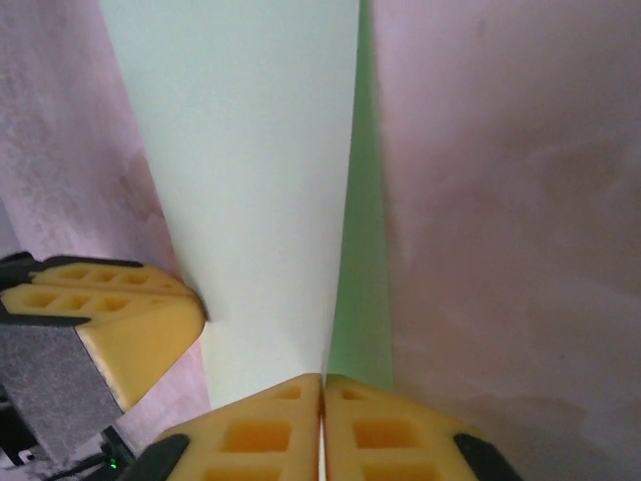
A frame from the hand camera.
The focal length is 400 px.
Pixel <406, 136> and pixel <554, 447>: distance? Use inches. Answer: 2.3 inches.
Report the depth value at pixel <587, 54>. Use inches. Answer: 1.8 inches.
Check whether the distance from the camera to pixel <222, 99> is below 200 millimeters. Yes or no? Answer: Yes.
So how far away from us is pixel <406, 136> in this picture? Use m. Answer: 0.067 meters.
